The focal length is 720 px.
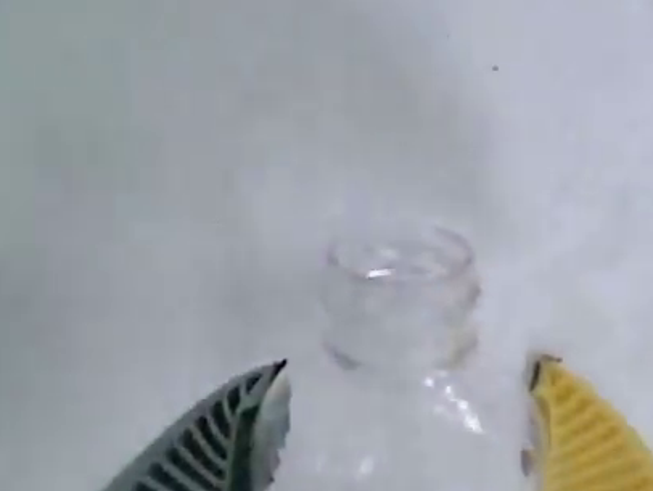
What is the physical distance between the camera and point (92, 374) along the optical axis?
163 mm

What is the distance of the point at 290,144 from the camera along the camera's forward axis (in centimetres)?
15.8

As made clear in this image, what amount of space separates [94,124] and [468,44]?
81 millimetres

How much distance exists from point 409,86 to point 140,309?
0.076 m

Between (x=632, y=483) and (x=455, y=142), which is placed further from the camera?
(x=455, y=142)

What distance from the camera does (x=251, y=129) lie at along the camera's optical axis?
0.158 meters

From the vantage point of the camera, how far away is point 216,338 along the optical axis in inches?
6.39

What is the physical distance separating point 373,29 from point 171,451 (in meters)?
0.098

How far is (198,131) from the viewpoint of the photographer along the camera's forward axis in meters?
0.157

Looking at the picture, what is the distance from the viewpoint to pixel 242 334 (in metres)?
0.162

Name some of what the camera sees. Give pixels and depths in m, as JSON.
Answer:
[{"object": "bottle", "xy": [401, 288], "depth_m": 0.152}]

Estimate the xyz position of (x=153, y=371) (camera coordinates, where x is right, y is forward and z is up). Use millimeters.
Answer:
(-38, 163, -28)

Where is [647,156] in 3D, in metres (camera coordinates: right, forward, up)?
(0.071, 0.159, 0.020)

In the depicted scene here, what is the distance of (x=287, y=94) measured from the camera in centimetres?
15.7

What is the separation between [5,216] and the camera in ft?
0.522

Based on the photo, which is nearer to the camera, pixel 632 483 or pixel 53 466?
pixel 632 483

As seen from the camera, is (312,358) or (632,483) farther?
(312,358)

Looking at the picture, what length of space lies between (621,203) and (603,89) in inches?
1.00
